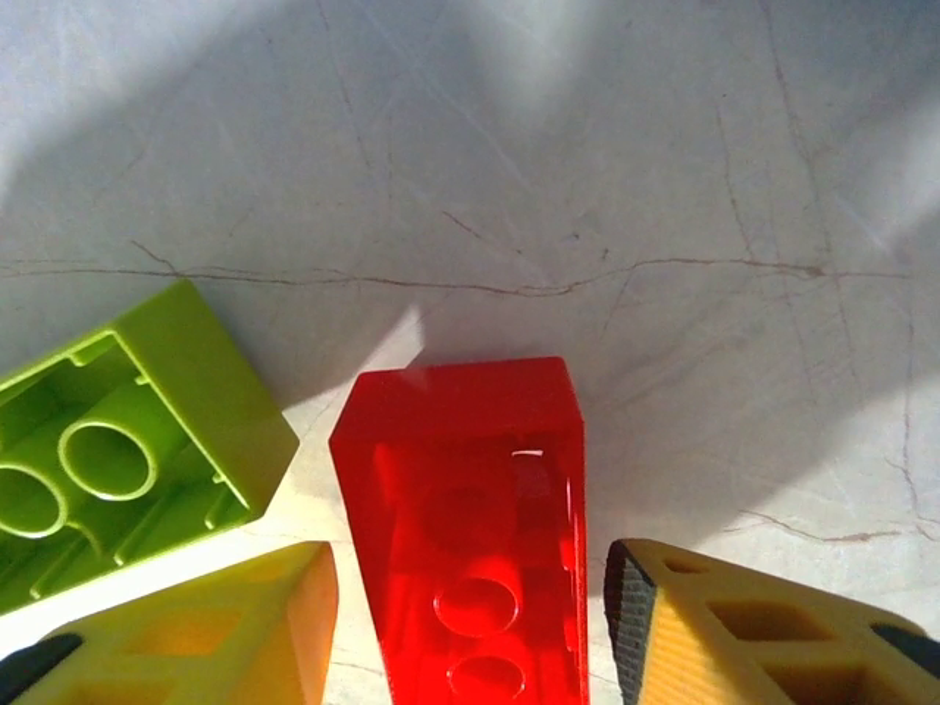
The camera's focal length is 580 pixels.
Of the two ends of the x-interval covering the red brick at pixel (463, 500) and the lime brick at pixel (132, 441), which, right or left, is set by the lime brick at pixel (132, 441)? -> left
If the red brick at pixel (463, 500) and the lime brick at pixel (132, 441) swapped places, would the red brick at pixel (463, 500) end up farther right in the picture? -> no
